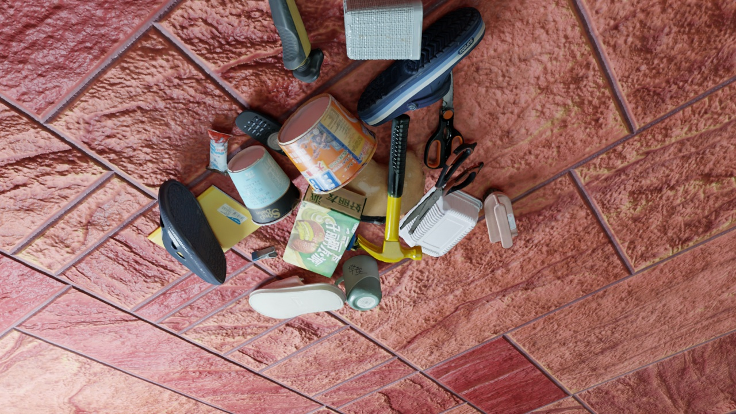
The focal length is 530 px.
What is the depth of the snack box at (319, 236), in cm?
105.8
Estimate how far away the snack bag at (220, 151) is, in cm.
96.2
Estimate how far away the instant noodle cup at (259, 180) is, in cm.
97.9
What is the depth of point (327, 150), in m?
0.850
